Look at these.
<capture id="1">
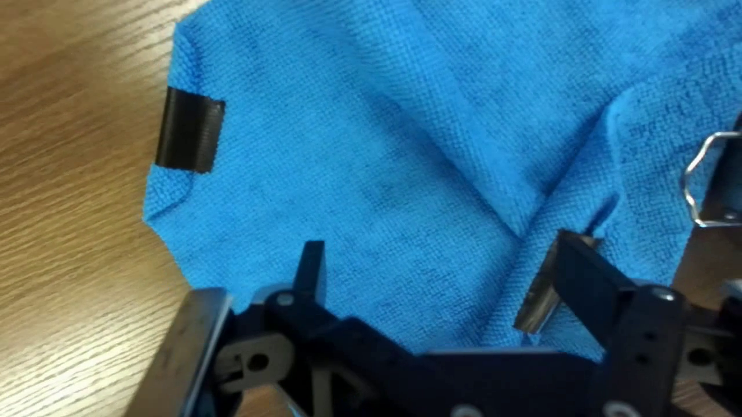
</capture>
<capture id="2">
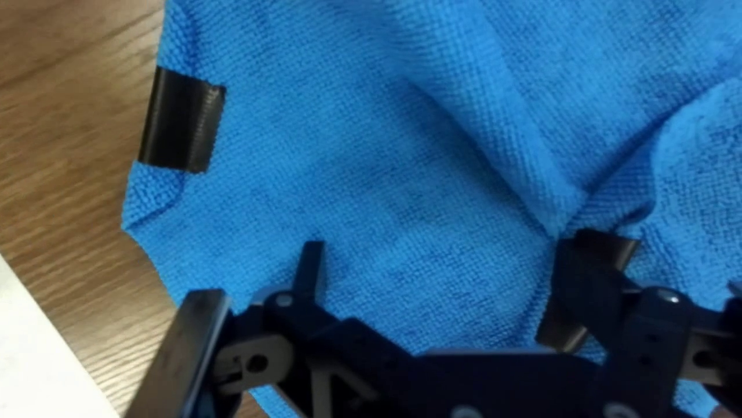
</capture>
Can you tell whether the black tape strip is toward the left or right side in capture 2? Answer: left
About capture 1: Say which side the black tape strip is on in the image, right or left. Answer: left
